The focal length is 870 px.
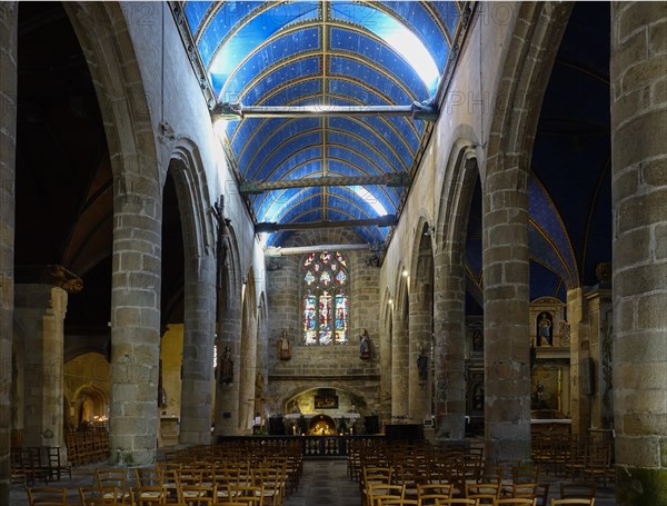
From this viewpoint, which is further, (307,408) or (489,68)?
(307,408)

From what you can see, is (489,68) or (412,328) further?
(412,328)

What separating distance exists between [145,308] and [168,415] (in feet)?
66.7

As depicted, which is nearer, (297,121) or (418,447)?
(418,447)

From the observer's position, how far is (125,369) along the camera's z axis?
1273 centimetres

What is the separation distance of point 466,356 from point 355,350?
31.6 feet

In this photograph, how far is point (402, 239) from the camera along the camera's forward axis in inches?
1100

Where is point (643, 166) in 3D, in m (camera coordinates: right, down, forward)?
(2.24, -0.63, 6.27)

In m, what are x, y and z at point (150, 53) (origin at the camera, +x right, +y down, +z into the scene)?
(-2.83, -3.08, 13.43)

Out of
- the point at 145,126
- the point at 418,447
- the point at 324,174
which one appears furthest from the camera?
the point at 324,174

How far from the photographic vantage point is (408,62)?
67.2ft

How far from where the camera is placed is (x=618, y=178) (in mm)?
6539

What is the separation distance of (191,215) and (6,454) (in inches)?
468

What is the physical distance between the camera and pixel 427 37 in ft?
60.8

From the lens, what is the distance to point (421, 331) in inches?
939

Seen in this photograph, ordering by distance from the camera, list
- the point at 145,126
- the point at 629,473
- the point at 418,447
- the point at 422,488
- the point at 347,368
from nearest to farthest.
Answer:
the point at 629,473
the point at 422,488
the point at 145,126
the point at 418,447
the point at 347,368

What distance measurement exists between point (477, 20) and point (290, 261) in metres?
26.3

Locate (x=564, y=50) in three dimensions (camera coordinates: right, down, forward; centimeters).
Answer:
(379, -332, 1424)

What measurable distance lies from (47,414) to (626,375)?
14.1m

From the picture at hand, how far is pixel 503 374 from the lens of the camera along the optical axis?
499 inches

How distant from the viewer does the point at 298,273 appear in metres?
40.8

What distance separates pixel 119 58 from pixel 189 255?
6622 millimetres

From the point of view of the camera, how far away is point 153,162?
13508 millimetres
